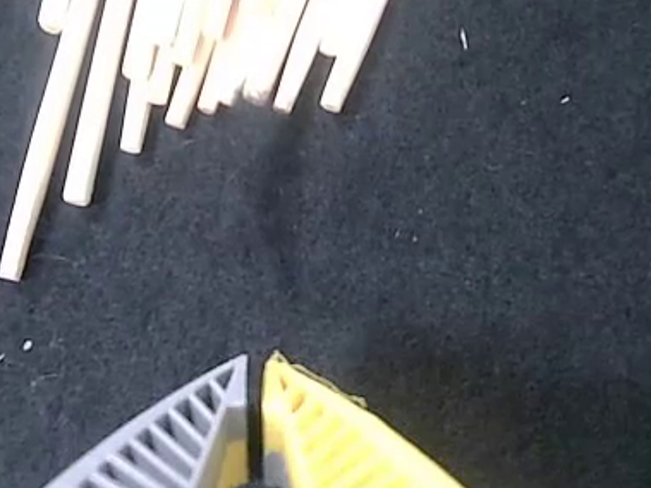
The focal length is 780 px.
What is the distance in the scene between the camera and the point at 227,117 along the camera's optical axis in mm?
167

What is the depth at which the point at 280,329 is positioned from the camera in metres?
0.154

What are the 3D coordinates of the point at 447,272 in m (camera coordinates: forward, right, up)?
(0.151, 0.023, -0.005)

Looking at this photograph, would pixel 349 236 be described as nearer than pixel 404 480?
No

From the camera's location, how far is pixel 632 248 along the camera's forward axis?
146 millimetres

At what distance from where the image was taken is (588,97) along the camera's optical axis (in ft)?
0.507

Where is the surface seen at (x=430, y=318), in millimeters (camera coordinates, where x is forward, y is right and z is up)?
(150, 20, -14)

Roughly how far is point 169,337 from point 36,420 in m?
0.033

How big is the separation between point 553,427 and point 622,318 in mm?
23

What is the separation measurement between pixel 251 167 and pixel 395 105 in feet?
0.106

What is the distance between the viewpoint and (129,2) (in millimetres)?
173

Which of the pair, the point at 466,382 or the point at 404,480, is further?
the point at 466,382

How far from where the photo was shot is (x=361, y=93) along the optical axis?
163 millimetres

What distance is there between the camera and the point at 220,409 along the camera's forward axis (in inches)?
4.68

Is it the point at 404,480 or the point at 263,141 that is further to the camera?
the point at 263,141

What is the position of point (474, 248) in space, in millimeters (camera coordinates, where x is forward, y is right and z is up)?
(151, 29, -1)

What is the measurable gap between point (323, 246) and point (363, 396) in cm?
3.1

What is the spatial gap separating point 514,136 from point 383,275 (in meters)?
0.037

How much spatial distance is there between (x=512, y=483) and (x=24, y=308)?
0.105 meters

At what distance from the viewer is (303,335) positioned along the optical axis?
0.153 m

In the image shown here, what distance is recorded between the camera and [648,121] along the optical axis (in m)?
0.151
